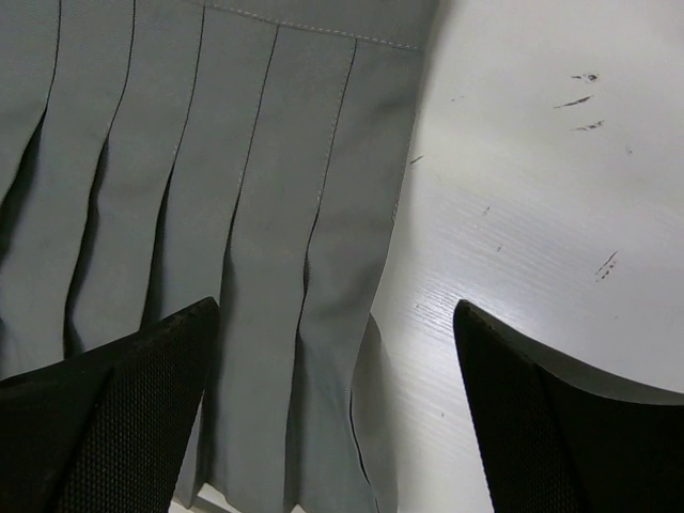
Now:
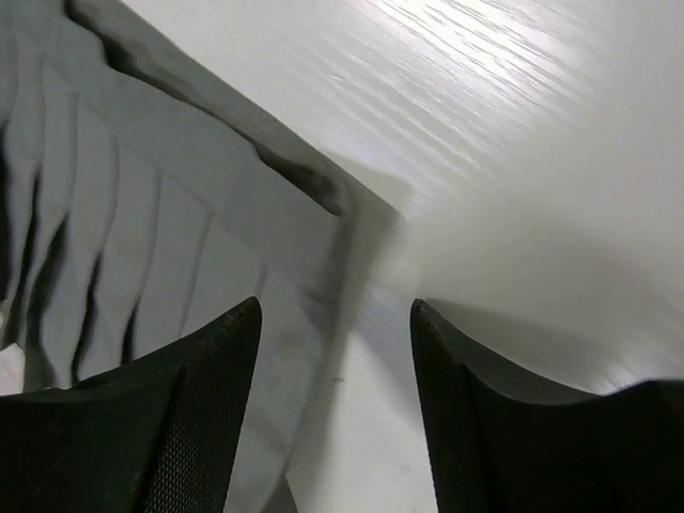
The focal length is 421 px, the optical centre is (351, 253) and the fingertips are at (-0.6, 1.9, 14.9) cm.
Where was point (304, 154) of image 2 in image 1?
out of view
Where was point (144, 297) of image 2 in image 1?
[178, 165]
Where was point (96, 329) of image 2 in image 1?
[97, 250]
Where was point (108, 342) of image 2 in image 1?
[125, 255]
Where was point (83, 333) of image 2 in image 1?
[79, 264]
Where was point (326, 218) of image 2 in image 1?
out of view
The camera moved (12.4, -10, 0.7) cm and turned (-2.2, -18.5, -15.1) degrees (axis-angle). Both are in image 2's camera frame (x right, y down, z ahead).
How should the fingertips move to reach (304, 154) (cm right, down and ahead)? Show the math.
In image 1: out of view, so can't triangulate
Depth ≈ 15.7 cm
Right of the camera = (x - centre x) * depth / focal length = (304 - 351) * 15.7 / 421 = -1.8 cm
Down from the camera = (y - centre y) * depth / focal length = (154 - 253) * 15.7 / 421 = -3.7 cm
Offset = (right, down, depth) - fingertips = (-1.8, -3.7, 15.7) - (-0.6, 1.9, 14.9) = (-1.2, -5.6, 0.8) cm
If I closed now, would that point be between the fingertips? no
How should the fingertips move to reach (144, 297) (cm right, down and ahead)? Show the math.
In image 1: (178, 165)
Lens distortion: small
Corrected for the turn = (178, 165) rotated by (2.2, 18.5, 15.1) degrees = (349, 132)
Disparity in x = 349 - 144 = 205 px
Pixels from centre = 349 - 351 = -2 px
Depth = (focal length * move right - pixels from centre * move ahead) / disparity = (421 * 12.4 - (-2) * 0.7) / 205 = (5220.4 - (-1.4)) / 205 = 5221.8 / 205 = 25.5 cm
Right of the camera = (x - centre x) * depth / focal length = (144 - 351) * 25.5 / 421 = -12.5 cm
Down from the camera = (y - centre y) * depth / focal length = (297 - 253) * 25.5 / 421 = 2.7 cm
Offset = (right, down, depth) - fingertips = (-12.5, 2.7, 25.5) - (-0.6, 1.9, 14.9) = (-11.9, 0.8, 10.6) cm
If I closed now, would that point be between the fingertips? no
